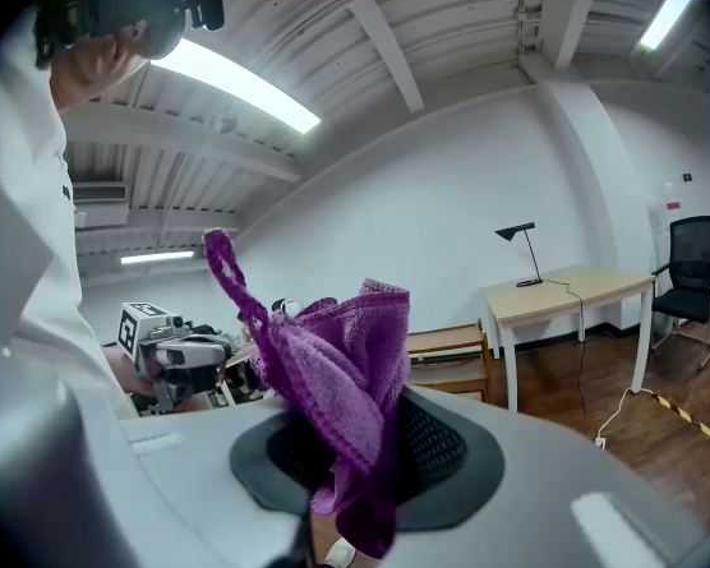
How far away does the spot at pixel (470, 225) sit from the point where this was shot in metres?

1.50

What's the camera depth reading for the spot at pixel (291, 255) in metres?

2.71

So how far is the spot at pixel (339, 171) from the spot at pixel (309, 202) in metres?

0.55

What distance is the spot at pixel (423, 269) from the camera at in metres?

1.79

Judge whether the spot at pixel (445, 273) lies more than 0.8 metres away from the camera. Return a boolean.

true

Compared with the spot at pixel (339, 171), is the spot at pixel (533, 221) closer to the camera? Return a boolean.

true

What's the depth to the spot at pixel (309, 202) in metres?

2.40

